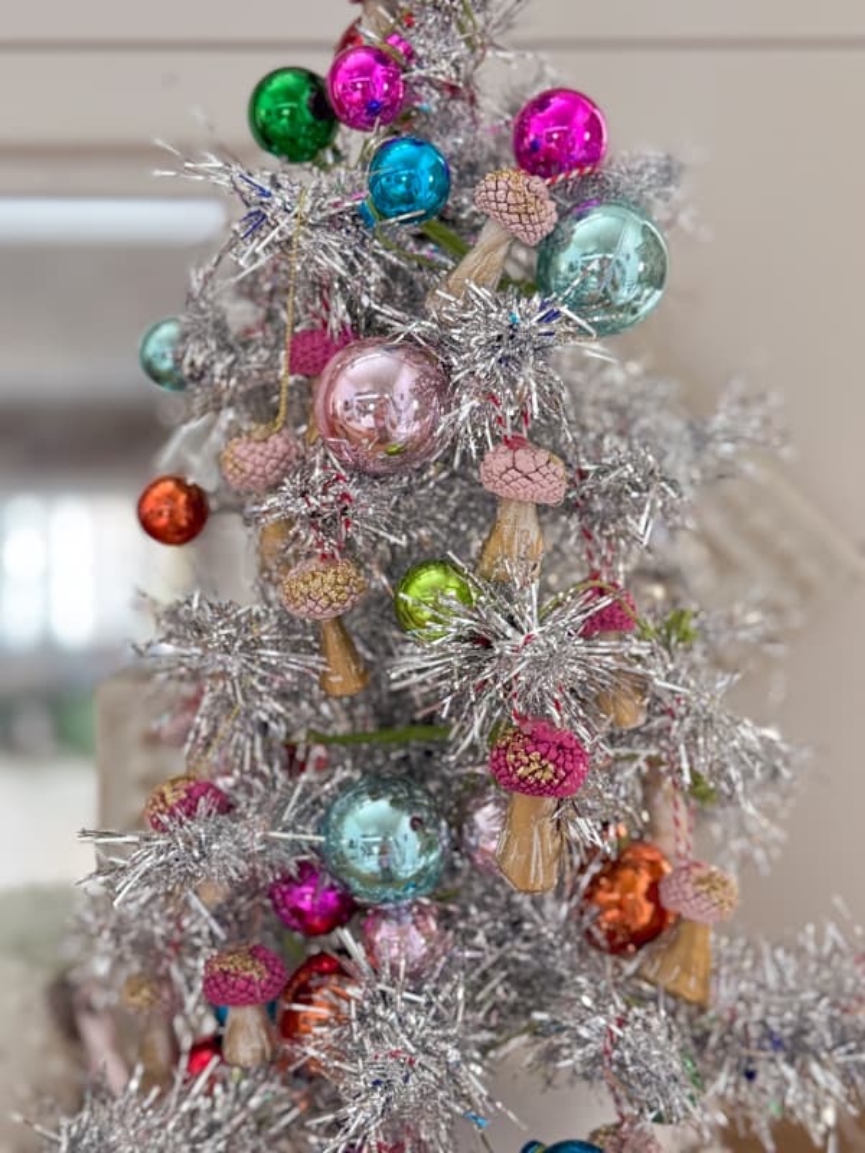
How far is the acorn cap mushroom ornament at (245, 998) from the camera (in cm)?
55.7
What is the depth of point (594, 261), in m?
0.491
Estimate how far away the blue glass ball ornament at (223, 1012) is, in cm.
67.4
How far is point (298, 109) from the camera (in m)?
0.554
